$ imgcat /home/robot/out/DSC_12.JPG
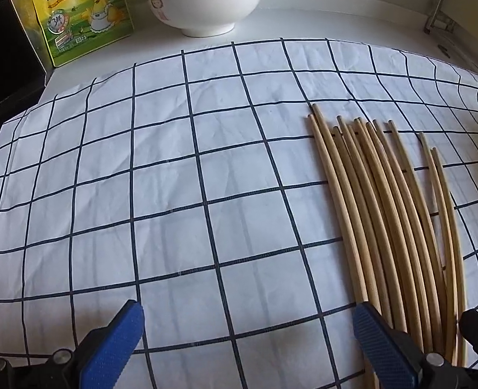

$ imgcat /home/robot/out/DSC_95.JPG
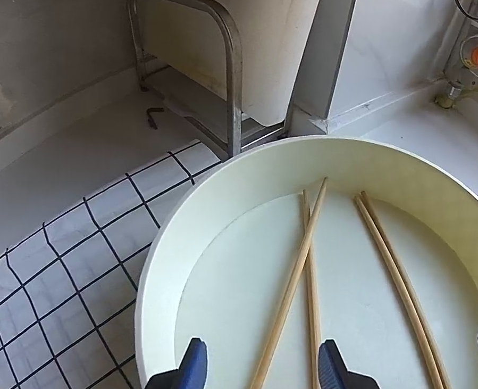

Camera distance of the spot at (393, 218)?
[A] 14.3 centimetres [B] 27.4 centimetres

B

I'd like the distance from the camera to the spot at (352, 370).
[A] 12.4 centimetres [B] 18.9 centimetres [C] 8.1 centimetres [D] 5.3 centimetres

B

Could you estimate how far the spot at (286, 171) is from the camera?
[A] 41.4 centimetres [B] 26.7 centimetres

B

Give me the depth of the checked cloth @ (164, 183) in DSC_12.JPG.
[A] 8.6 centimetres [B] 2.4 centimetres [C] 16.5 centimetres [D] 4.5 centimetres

C

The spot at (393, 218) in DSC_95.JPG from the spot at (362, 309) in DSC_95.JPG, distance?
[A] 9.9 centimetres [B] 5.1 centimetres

A

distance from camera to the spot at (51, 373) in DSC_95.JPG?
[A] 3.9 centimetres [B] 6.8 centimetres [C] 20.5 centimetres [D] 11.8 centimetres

C

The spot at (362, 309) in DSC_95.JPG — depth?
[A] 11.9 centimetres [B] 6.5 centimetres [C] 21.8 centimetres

C

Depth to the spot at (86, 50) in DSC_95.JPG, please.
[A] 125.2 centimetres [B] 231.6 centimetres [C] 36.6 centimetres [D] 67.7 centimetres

C

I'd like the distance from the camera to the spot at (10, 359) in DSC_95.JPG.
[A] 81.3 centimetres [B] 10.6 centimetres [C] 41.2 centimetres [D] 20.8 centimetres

D

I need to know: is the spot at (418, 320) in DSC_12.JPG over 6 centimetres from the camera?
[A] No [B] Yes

B

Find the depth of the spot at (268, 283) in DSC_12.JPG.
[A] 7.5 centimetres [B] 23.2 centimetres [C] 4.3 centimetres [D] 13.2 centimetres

D

